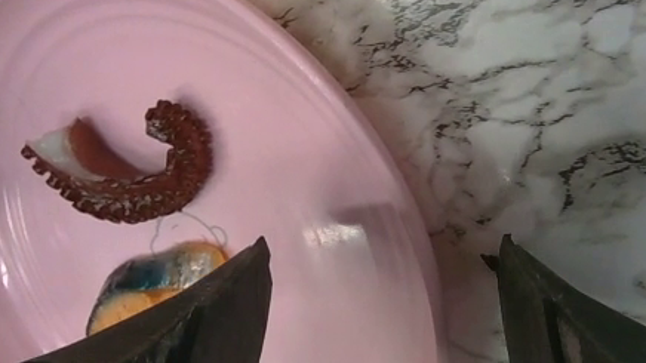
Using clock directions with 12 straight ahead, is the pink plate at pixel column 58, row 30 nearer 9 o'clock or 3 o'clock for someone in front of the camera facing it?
3 o'clock
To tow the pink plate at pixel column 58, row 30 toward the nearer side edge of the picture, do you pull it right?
no
